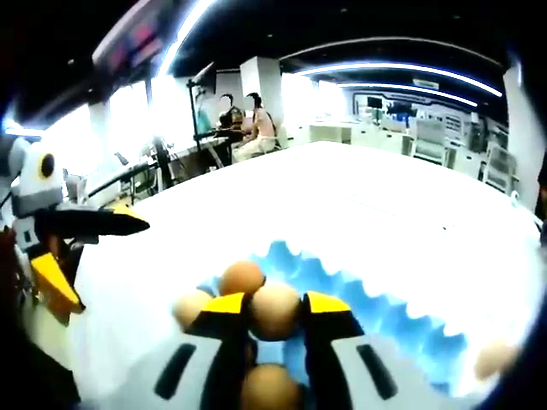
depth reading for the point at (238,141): 2272 millimeters
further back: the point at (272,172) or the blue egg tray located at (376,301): the point at (272,172)
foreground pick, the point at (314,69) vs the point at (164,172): the point at (164,172)
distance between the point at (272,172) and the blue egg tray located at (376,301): 464 millimeters
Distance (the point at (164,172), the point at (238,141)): 1793 millimeters
